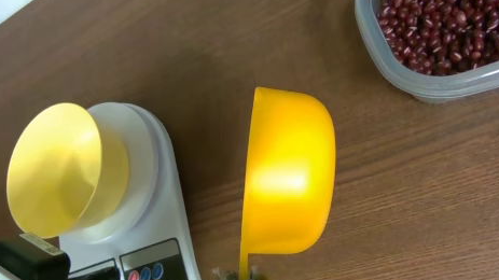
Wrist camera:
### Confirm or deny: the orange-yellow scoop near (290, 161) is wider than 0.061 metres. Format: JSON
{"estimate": false}

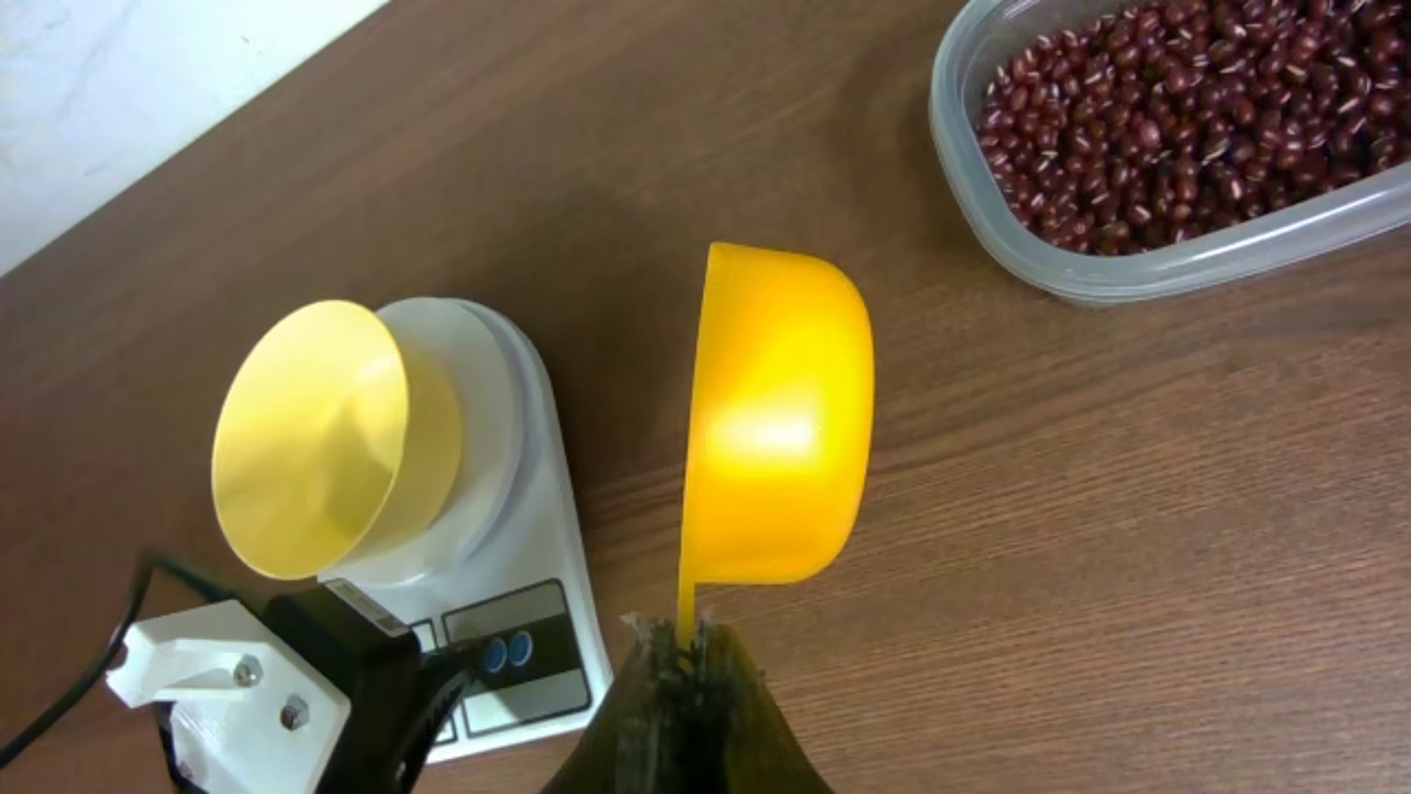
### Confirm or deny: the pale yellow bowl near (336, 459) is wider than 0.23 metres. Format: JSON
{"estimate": false}

